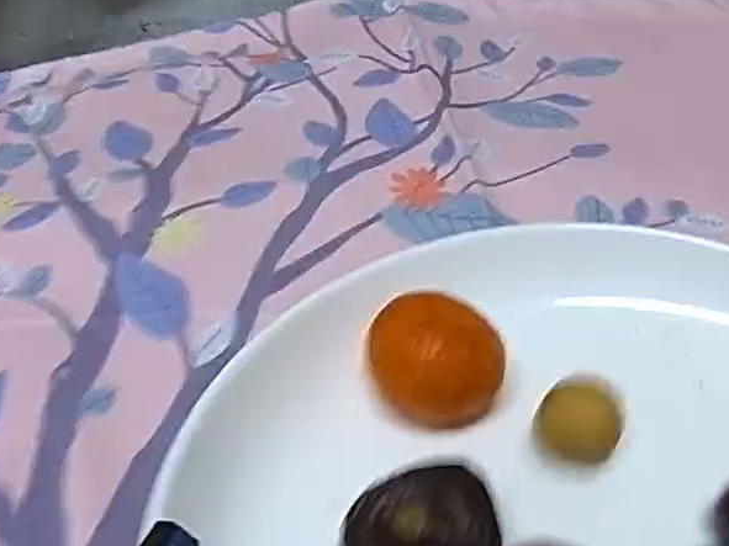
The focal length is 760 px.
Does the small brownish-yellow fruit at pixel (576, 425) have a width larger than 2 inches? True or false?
false

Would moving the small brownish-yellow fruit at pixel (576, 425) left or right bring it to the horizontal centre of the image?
left

